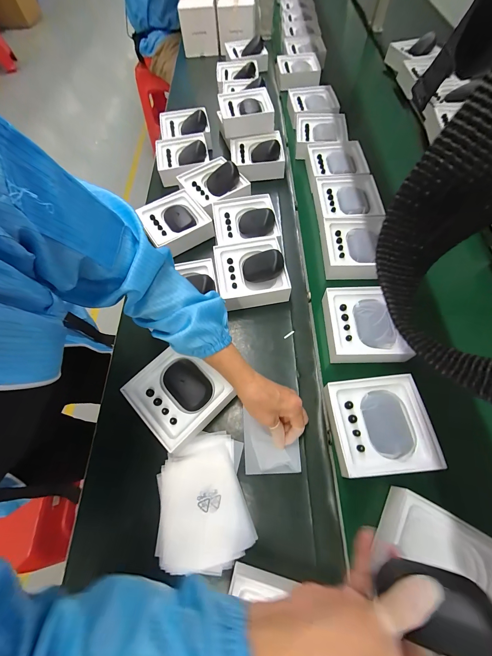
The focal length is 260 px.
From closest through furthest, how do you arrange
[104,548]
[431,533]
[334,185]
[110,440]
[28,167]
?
[28,167]
[431,533]
[104,548]
[110,440]
[334,185]

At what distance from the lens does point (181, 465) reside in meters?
0.41

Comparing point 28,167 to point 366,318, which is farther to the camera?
point 366,318

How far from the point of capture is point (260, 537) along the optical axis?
0.37 metres

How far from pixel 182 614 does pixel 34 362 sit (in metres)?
0.25

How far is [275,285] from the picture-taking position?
0.52 meters

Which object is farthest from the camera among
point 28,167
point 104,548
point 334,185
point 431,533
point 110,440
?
point 334,185

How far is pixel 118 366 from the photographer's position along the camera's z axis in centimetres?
53.6

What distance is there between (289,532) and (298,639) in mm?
180

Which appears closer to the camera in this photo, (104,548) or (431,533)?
(431,533)

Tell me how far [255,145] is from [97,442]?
0.82 meters

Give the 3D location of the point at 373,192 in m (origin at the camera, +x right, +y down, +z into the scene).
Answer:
(0.303, -0.323, 0.628)

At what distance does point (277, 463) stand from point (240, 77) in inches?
45.11

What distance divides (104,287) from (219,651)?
1.185 feet

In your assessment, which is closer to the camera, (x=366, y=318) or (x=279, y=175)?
(x=366, y=318)

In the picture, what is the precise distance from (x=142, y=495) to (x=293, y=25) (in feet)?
5.55

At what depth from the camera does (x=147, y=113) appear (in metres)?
1.77

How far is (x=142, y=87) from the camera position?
5.638 ft

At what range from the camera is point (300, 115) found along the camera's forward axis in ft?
2.61

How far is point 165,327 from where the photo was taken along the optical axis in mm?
357

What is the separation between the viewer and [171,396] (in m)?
0.43

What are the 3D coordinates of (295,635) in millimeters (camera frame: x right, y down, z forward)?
(39, 239, 205)

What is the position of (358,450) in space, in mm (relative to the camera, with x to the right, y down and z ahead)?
(165, 180, 388)
